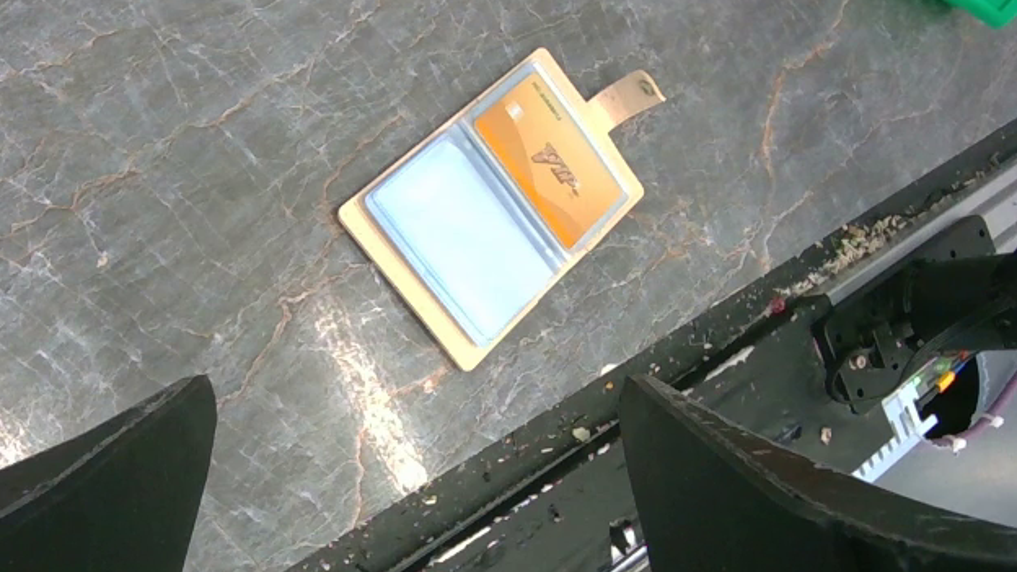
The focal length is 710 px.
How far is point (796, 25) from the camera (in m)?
0.48
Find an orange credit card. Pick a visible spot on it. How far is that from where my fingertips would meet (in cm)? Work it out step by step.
Where the fingertips would meet: pixel (415, 393), depth ≈ 14.9 cm
Orange credit card: pixel (532, 132), depth ≈ 37.9 cm
Forward = object depth - fingertip depth = 37.9 - 14.9 = 23.0 cm
Right of the fingertips ≈ 5.9 cm
Down from the fingertips ≈ -11.1 cm
Total distance = √(forward² + right² + down²) = √(23.0² + 5.9² + (-11.1)²) = 26.2 cm
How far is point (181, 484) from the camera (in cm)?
12.9
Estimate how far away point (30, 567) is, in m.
0.08
